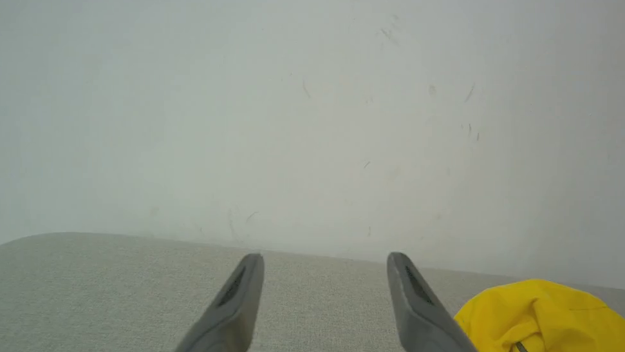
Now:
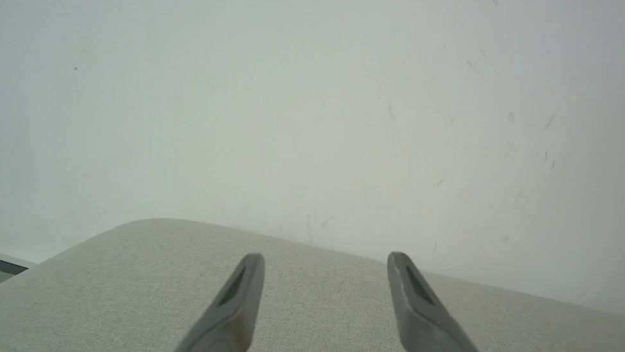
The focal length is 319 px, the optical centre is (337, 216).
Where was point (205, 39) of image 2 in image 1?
[75, 13]
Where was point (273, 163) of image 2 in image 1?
[181, 157]
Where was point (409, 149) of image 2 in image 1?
[331, 131]
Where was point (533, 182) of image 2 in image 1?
[460, 157]
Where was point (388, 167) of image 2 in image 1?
[311, 153]
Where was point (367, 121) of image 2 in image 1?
[282, 102]
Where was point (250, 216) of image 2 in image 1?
[162, 220]
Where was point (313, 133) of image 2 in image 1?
[222, 119]
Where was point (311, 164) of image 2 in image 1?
[224, 155]
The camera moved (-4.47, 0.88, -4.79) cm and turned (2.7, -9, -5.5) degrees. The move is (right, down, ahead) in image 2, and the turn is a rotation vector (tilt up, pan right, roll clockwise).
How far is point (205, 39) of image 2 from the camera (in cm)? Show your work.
In image 1: (75, 13)
Lens distortion: too large to triangulate
Depth ≈ 57.9 cm
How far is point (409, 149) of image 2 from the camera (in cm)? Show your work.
In image 1: (331, 131)
Lens distortion: small
Corrected for the turn = (331, 131) rotated by (-2.7, 9, 5.5) degrees = (389, 148)
Shift in x = 389 - 409 = -20 px
Pixels from centre = 389 - 337 = 52 px
Depth = (focal length × move right - pixels from centre × move ahead) / shift = (319 × (-4.47) - 52 × (-4.79)) / (-20) = (-1425.93 - (-249.08)) / (-20) = -1176.85 / (-20) = 58.8 cm
